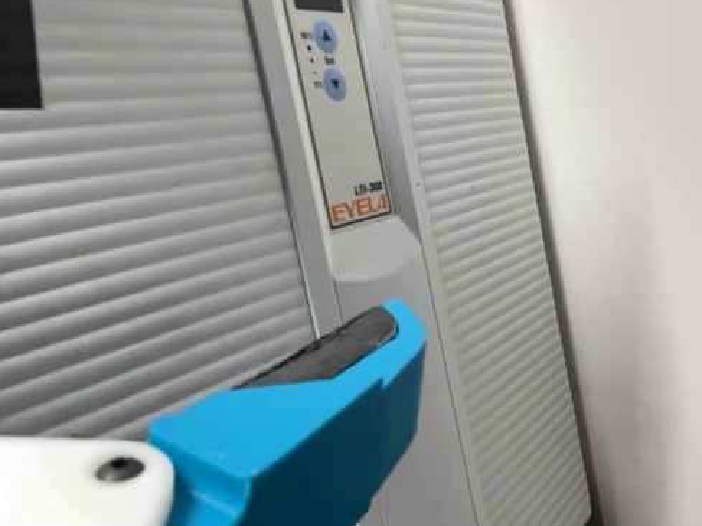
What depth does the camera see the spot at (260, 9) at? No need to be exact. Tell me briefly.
The z-distance from the camera to the spot at (260, 9) is 18 cm.
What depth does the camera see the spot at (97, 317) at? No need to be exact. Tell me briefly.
The z-distance from the camera to the spot at (97, 317) is 15 cm.
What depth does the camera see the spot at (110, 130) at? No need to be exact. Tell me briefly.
The z-distance from the camera to the spot at (110, 130) is 15 cm.
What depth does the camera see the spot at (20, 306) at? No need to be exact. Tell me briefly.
The z-distance from the camera to the spot at (20, 306) is 14 cm.
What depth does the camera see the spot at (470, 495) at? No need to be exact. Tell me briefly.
The z-distance from the camera to the spot at (470, 495) is 23 cm.
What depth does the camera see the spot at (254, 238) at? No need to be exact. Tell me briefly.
The z-distance from the camera to the spot at (254, 238) is 18 cm.
